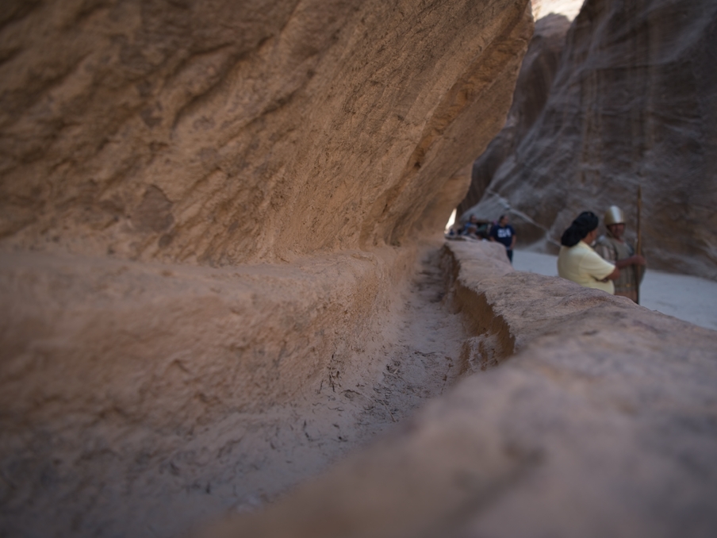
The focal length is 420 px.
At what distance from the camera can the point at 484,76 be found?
12.2 ft

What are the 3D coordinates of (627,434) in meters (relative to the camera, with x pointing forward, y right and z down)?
(0.69, 0.45, 0.28)

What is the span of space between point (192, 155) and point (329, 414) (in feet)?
3.24

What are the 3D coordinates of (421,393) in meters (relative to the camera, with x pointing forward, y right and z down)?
(1.91, 0.29, 0.57)

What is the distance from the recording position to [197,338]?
114 cm

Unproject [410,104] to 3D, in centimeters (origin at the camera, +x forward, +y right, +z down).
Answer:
(250, 31, -98)

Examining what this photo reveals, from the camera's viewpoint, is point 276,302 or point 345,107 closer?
point 276,302

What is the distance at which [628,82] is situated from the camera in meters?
9.92

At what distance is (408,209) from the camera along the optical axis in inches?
181

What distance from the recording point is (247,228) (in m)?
1.54

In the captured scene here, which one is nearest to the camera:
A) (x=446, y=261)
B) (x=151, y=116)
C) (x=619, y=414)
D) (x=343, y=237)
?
(x=619, y=414)

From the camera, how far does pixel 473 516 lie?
1.81 feet

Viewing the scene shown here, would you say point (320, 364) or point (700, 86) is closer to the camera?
point (320, 364)

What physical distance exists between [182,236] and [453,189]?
6.06m

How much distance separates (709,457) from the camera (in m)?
0.66

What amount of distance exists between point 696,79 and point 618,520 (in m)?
11.2

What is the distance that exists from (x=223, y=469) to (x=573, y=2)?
64.0ft

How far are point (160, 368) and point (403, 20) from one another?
1763mm

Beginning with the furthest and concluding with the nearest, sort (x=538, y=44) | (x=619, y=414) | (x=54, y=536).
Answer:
(x=538, y=44) > (x=54, y=536) > (x=619, y=414)

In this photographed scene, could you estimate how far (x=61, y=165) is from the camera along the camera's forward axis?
1133mm

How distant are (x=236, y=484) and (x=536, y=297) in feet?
4.92

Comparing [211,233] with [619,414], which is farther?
[211,233]

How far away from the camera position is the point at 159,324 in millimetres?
1061
